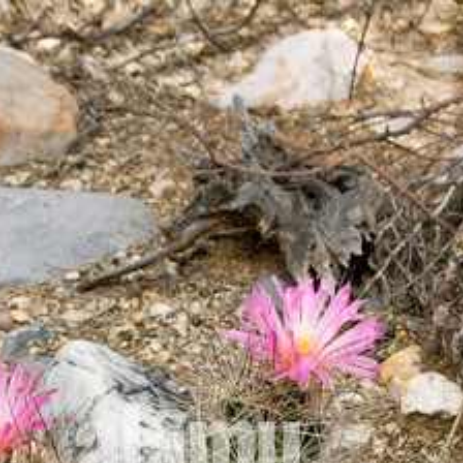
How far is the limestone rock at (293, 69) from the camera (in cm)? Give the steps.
Edge pixels: (215, 101), (368, 60)
Physical size: about 9.4 cm
Size in pixels = sqrt((368 - 215)^2 + (101 - 60)^2) = 158 px
Focal length: about 2520 px
Distance = focal length * physical size / size in pixels = 2520 * 9.4 / 158 = 149.9 cm
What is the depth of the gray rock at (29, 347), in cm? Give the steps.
Edge pixels: (2, 343), (62, 343)
Physical size: about 3.1 cm
Size in pixels = 62 - 2 = 60 px
Distance = focal length * physical size / size in pixels = 2520 * 3.1 / 60 = 130.2 cm
